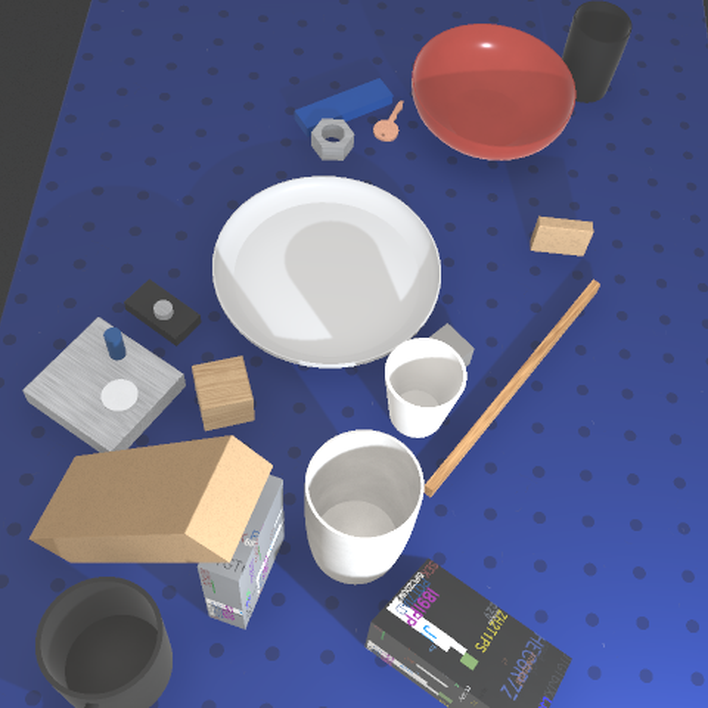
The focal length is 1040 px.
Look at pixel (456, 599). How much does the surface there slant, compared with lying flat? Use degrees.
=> 40°
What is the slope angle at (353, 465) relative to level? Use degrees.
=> 88°
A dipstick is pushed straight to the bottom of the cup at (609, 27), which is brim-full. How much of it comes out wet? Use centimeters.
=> 8.8 centimeters
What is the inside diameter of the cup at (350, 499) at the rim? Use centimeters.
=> 8.4 centimeters
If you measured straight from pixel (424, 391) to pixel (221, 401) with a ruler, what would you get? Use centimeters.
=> 18.7 centimeters
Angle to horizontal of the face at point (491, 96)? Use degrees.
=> 2°
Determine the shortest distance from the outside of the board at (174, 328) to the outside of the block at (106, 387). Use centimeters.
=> 2.6 centimeters
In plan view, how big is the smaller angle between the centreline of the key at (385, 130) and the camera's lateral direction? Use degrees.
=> 75°
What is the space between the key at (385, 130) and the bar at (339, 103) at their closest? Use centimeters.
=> 0.5 centimeters
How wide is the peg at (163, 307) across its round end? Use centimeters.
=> 1.7 centimeters
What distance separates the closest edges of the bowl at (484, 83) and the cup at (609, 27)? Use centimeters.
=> 1.4 centimeters
